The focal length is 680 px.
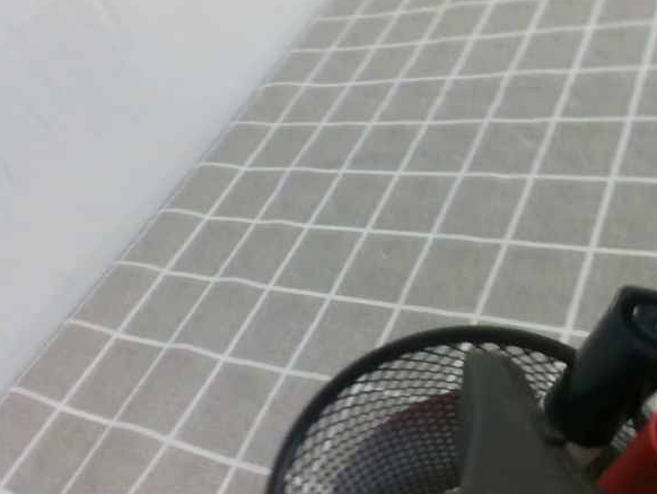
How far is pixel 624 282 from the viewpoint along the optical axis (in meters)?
0.29

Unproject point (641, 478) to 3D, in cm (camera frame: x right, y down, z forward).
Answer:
(5.2, 3.9, 11.5)

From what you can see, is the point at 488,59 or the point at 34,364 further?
the point at 488,59

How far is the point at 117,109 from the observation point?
0.43 meters

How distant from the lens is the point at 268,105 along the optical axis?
0.51 meters

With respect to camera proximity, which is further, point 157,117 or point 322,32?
point 322,32

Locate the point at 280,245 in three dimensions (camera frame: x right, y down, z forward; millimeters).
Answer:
(-27, -1, 387)

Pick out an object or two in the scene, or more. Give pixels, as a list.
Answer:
- black round-capped pen (627, 352)

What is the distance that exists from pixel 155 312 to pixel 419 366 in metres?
0.23

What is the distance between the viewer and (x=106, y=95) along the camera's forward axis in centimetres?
41.9

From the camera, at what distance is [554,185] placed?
34.5 centimetres

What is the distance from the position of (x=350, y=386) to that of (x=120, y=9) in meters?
0.33

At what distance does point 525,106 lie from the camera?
0.40 m

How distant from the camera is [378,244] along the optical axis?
36.0 cm

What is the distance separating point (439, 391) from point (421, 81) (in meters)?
0.31

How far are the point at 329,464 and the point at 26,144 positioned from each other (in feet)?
0.92

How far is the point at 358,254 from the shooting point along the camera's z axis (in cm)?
36.0

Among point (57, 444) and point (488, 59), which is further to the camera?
point (488, 59)
